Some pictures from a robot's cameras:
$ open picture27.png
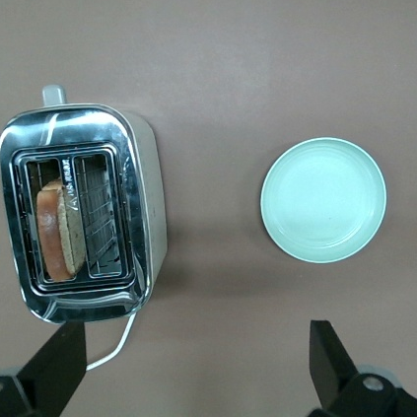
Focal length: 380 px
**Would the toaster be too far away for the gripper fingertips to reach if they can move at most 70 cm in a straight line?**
No

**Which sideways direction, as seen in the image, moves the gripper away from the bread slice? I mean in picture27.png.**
Right

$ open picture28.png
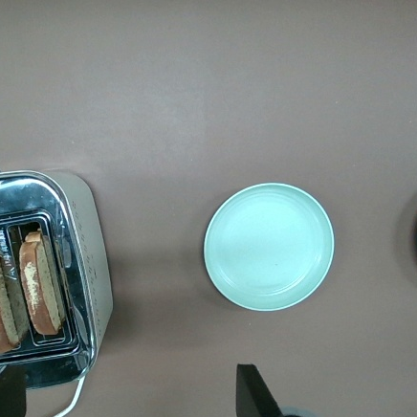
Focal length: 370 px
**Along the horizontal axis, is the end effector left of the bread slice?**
No

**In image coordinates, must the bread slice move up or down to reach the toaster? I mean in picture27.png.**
Up

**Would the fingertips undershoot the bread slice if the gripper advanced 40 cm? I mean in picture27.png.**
No

